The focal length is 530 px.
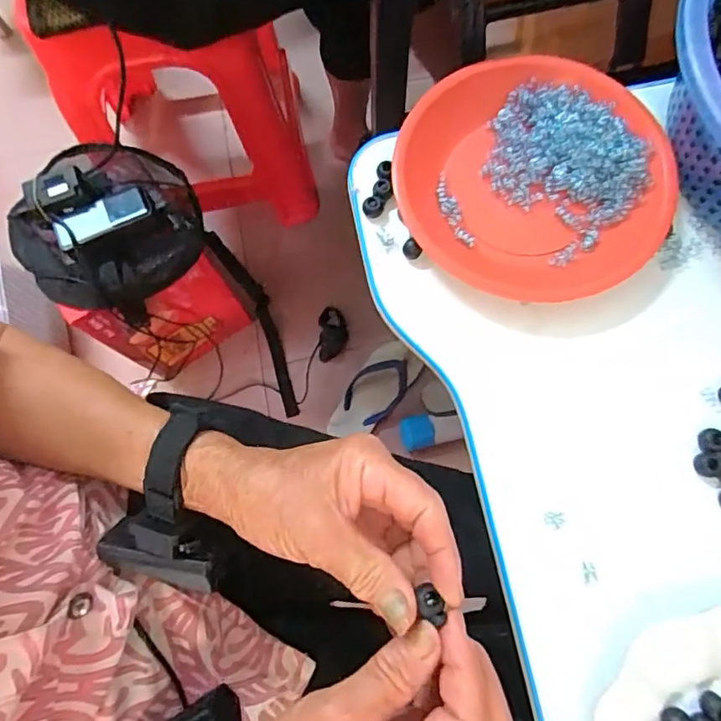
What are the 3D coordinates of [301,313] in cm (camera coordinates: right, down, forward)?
(-11.8, -9.3, 106.1)

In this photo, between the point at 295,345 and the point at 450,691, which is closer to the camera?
the point at 450,691

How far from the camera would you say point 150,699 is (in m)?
0.331

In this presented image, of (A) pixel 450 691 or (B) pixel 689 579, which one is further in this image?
(B) pixel 689 579

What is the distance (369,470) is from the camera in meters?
0.265

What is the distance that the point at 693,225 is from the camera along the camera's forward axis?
0.391m

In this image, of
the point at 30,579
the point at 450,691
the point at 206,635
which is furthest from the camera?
the point at 206,635

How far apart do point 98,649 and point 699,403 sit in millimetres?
405

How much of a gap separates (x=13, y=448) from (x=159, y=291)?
446 mm

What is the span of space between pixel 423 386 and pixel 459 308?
23.66 inches

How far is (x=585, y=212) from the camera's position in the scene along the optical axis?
0.394m

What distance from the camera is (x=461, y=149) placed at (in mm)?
412

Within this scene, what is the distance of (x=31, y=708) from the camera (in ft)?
0.869

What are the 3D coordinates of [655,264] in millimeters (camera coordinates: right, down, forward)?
(212, -69, 383)

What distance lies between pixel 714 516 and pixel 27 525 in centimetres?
41.9

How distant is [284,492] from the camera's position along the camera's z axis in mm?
264

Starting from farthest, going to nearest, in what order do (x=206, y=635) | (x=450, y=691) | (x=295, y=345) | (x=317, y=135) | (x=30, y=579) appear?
1. (x=317, y=135)
2. (x=295, y=345)
3. (x=206, y=635)
4. (x=30, y=579)
5. (x=450, y=691)

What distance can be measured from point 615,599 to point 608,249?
23.2 centimetres

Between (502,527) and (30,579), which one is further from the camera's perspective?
(502,527)

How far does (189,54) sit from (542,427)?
675 millimetres

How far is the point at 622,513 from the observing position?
0.344 metres

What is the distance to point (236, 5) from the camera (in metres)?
0.668

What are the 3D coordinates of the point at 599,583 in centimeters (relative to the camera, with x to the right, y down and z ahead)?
(14.7, 13.7, 32.7)
